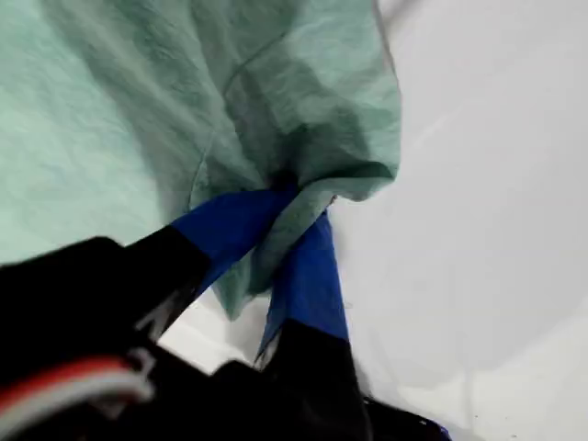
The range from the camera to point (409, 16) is twelve centimetres.
